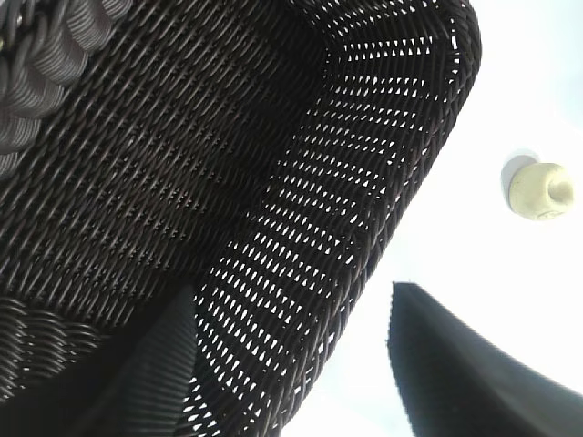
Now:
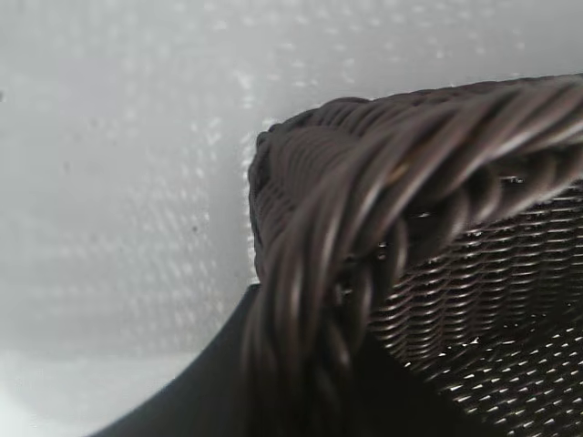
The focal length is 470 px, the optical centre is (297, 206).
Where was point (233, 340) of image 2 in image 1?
on the gripper
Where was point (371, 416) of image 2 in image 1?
on the gripper
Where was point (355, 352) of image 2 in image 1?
on the gripper
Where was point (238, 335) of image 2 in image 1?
on the gripper
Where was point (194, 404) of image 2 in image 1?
on the gripper
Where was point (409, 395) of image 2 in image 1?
on the gripper
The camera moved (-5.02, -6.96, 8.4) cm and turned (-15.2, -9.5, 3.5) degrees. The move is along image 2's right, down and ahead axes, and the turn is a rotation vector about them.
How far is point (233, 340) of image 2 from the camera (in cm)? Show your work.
Match in image 1: it moves with the camera, so can't triangulate
Depth by eye ~ 8.8 cm
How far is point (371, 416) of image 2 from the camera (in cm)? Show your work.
Match in image 1: it moves with the camera, so can't triangulate
Depth by eye ~ 6.6 cm
